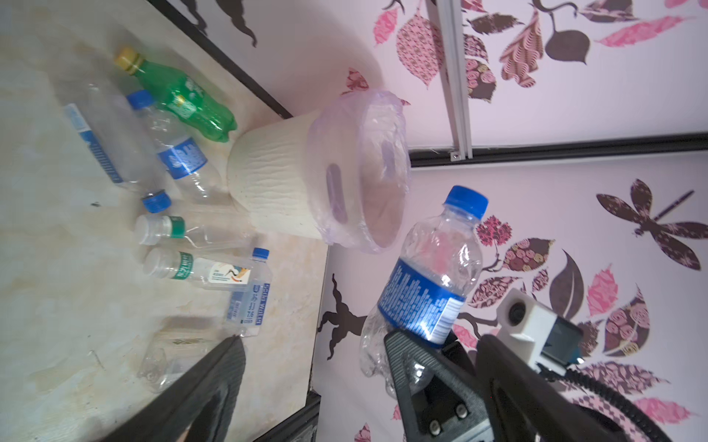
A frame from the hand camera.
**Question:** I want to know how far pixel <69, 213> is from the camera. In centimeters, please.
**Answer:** About 30.4cm from the camera.

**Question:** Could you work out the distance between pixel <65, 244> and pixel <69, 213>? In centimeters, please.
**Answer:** approx 3.6cm

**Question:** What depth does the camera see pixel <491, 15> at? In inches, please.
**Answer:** Somewhere near 15.0in.

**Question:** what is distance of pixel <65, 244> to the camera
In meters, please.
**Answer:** Pixel <65, 244> sits about 0.301m away.

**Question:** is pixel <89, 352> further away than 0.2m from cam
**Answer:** Yes

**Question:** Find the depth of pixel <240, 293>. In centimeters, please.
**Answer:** That's 48.7cm.

